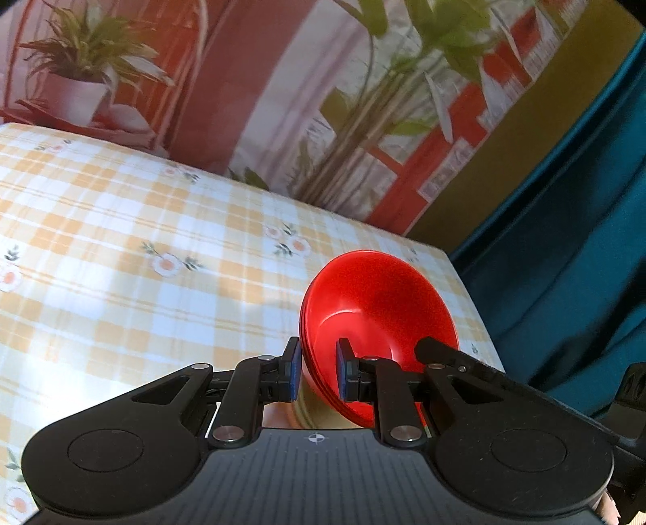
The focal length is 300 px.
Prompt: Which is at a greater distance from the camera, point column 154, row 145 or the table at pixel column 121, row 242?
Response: point column 154, row 145

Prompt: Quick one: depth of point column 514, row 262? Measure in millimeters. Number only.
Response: 539

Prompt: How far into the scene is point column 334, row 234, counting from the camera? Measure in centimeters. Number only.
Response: 44.2

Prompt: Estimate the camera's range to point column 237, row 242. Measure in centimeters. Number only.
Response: 32.8

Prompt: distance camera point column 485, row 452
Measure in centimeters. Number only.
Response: 4.8

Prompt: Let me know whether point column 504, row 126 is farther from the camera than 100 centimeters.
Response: Nope

